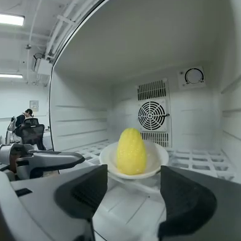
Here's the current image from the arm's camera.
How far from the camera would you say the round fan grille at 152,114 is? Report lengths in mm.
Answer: 245 mm
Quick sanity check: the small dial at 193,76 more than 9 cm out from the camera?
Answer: Yes
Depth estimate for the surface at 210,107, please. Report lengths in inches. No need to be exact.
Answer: 6 in
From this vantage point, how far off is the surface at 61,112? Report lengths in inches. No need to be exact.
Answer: 9 in
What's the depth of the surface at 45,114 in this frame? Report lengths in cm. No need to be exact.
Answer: 212 cm
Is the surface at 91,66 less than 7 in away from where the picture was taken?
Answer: No
